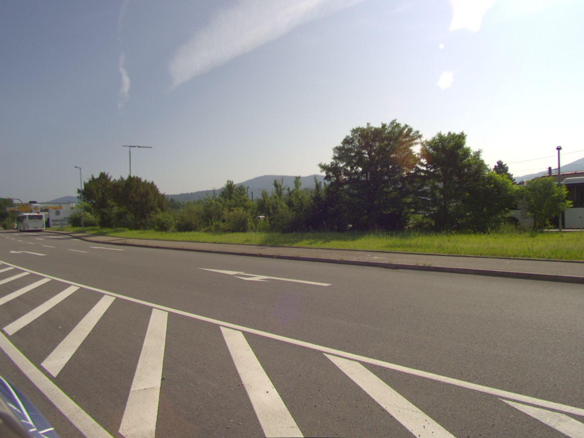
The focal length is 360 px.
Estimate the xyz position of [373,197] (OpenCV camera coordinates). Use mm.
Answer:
(5155, -1324, 22646)

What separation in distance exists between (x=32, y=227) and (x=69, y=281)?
213 feet

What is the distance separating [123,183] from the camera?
40544 millimetres

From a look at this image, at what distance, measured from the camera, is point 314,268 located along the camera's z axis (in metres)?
11.3

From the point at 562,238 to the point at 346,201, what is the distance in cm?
1303

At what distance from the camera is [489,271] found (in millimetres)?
9171

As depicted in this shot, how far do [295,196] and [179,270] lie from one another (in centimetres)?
1675

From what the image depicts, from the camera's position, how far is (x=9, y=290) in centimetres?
861

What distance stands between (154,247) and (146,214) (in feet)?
64.0

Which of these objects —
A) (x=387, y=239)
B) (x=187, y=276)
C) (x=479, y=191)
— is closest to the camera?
(x=187, y=276)

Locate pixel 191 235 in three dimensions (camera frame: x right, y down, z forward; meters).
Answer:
(-7.64, 1.21, 28.04)

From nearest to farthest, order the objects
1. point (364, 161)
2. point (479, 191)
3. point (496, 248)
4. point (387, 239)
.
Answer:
point (496, 248) → point (387, 239) → point (479, 191) → point (364, 161)

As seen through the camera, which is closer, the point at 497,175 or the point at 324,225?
the point at 497,175

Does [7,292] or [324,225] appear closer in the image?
[7,292]

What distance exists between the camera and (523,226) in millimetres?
18935

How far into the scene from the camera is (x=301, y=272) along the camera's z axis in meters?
10.6

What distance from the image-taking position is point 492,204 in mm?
19211

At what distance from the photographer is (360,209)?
2191cm

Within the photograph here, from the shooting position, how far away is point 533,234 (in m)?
15.9

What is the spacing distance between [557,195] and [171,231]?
1090 inches

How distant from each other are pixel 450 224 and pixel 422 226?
2.15 m

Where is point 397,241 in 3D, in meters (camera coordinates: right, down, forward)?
(4.73, 0.96, 16.09)

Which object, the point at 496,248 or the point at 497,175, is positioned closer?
the point at 496,248
